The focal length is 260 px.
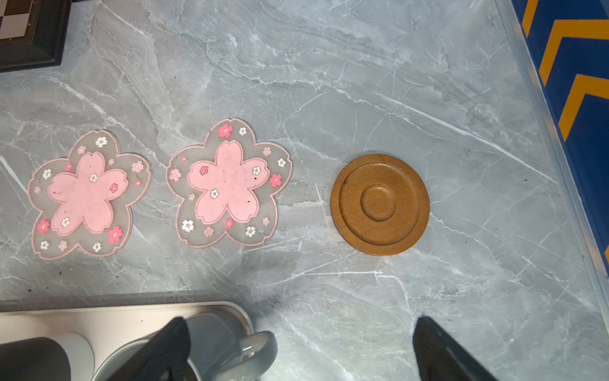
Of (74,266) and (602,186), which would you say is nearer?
(74,266)

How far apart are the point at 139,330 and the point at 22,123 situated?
31.4 centimetres

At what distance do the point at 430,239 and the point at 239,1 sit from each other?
40.4 cm

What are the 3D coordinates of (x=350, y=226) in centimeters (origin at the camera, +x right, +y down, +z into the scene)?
(5.0, 3.7, 28.6)

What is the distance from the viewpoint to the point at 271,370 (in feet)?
0.871

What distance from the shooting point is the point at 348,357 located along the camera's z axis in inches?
10.48

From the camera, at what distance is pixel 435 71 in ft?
1.112

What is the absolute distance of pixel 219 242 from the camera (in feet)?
0.971

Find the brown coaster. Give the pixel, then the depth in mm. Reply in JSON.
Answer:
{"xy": [380, 205], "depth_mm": 294}

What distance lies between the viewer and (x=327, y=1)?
37.1 cm

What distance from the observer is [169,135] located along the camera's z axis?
329 millimetres

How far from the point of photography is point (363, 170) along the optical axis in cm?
30.0

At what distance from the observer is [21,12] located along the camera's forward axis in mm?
335

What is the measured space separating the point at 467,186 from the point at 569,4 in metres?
0.274

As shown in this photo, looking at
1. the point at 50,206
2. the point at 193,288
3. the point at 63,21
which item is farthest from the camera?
the point at 63,21

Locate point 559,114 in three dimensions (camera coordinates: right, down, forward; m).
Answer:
(0.357, -0.100, 0.362)

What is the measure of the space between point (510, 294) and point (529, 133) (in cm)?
18.1

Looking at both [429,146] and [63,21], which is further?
[63,21]
